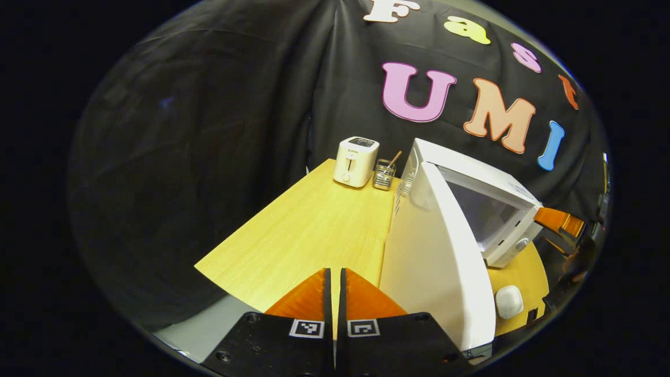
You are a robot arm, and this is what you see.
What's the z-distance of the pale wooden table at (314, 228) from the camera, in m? 0.47m.
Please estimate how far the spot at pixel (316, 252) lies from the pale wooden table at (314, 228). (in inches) 3in.
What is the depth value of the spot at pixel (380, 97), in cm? 76cm.
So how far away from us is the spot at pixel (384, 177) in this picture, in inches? 29in.
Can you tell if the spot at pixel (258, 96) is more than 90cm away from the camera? No.
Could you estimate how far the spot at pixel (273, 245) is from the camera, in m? 0.39m.
